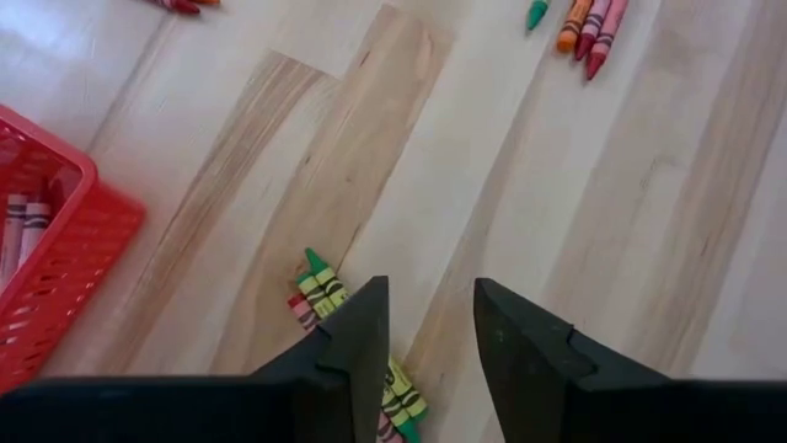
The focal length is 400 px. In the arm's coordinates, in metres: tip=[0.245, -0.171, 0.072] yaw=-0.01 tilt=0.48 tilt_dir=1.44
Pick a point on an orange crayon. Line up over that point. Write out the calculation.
Orange crayon: pixel (572, 25)
Going straight down, the gripper lands at: (409, 287)
Error right in the image ≈ 0.084 m
Error up in the image ≈ 0.132 m
Image right, in the arm's axes = (cos(yaw), sin(yaw)) = (cos(-0.01), sin(-0.01)) = (1.000, -0.010)
Image up, in the arm's axes = (-sin(yaw), cos(yaw)) = (0.010, 1.000)
Move = error right · image right + error up · image up = 0.084 · (1.000, -0.010) + 0.132 · (0.010, 1.000) = (0.085, 0.131) m
Goal = tip + move = (0.245, -0.171) + (0.085, 0.131) = (0.330, -0.040) m
Distance to move = √(0.085² + 0.131²) = 0.156 m
Lined up to begin with (within 0.02 m)? 0.156 ≥ 0.02, so no
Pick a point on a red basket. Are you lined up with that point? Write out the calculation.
Red basket: pixel (96, 222)
Going straight down, the gripper lands at: (409, 287)
Error right in the image ≈ -0.125 m
Error up in the image ≈ 0.028 m
Image right, in the arm's axes = (cos(yaw), sin(yaw)) = (cos(-0.01), sin(-0.01)) = (1.000, -0.010)
Image up, in the arm's axes = (-sin(yaw), cos(yaw)) = (0.010, 1.000)
Move = error right · image right + error up · image up = -0.125 · (1.000, -0.010) + 0.028 · (0.010, 1.000) = (-0.125, 0.029) m
Goal = tip + move = (0.245, -0.171) + (-0.125, 0.029) = (0.120, -0.142) m
Distance to move = √((-0.125)² + 0.029²) = 0.128 m
Lined up (within 0.02 m)? 0.128 ≥ 0.02, so no
